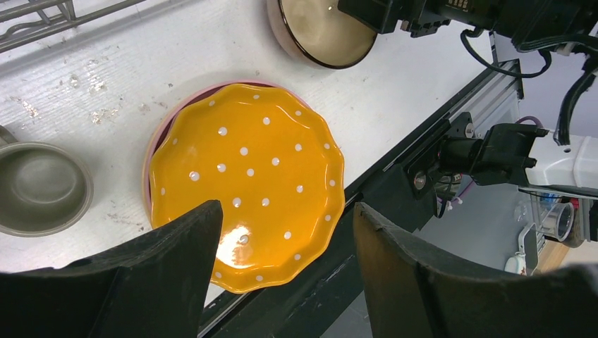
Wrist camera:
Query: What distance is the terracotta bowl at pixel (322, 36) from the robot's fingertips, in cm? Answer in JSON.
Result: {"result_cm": 29}
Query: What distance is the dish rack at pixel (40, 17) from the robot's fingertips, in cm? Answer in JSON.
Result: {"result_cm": 25}
